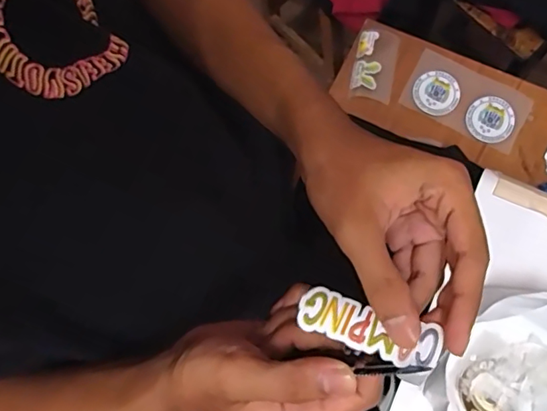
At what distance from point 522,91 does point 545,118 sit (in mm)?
50

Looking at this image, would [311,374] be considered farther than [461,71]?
No

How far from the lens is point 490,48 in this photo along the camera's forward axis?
3.265 feet

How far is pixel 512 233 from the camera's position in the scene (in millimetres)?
507

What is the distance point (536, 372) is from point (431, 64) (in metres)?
0.442

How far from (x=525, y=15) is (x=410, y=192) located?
876 millimetres

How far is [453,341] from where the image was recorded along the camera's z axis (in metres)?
0.242

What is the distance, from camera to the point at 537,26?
938 mm

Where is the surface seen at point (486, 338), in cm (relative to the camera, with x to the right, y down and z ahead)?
(20.6, 12.7, 48.7)

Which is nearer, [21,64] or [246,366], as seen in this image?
[21,64]

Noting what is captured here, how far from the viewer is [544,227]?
1.656 ft

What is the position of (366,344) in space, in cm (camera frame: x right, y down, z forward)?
(4.9, 7.1, 26.9)

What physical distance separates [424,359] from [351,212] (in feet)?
0.268

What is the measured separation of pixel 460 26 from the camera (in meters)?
1.001

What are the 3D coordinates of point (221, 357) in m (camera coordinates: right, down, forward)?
(-0.026, 0.080, 0.292)

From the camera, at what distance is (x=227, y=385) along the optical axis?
0.283m

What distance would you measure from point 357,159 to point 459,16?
0.869 m

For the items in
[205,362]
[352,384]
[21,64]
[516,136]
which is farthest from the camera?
[516,136]

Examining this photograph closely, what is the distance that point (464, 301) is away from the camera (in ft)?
0.802

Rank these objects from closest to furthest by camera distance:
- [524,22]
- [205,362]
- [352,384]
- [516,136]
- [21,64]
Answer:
[21,64] < [352,384] < [205,362] < [516,136] < [524,22]

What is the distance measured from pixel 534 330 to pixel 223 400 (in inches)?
13.10

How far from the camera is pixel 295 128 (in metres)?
0.306
